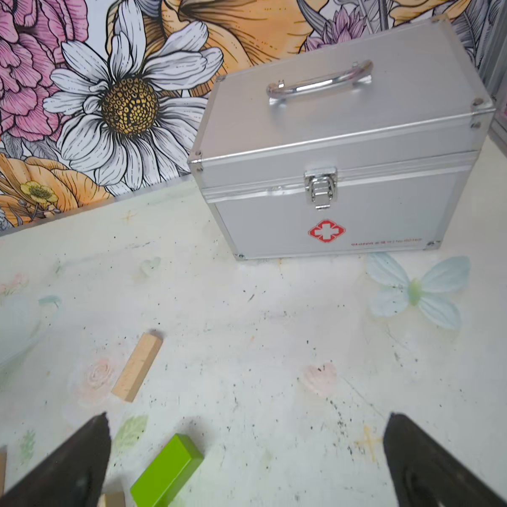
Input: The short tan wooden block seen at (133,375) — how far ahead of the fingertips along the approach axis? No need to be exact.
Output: About 19 cm.
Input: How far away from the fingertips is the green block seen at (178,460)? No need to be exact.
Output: About 22 cm.
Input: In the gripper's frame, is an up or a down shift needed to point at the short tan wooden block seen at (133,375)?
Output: Down.
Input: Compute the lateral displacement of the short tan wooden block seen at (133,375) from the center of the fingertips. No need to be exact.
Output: Left 14 cm.
